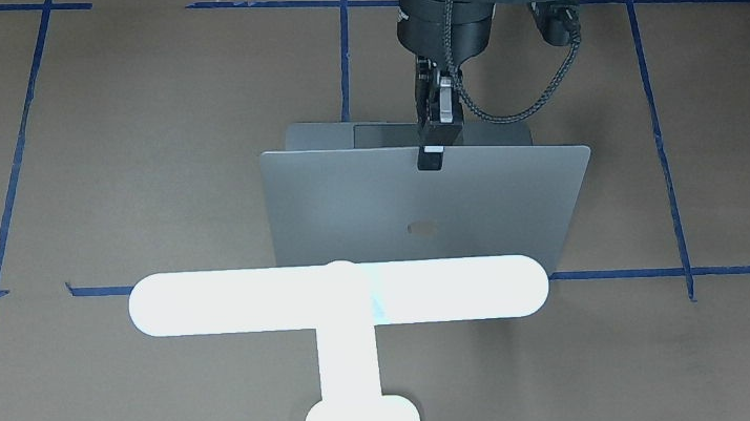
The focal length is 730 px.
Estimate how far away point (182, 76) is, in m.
0.939
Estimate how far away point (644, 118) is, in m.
0.947
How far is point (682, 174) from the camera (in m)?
0.917
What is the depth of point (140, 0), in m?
0.984
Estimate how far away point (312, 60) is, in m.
0.959
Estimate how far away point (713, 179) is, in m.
0.915
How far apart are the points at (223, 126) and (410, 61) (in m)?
0.259
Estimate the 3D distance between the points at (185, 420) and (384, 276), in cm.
40.2
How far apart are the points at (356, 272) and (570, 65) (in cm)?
60.1
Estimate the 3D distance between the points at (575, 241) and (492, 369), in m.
0.185
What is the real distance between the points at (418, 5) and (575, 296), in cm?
44.3
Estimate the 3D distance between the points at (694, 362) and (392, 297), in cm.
49.1
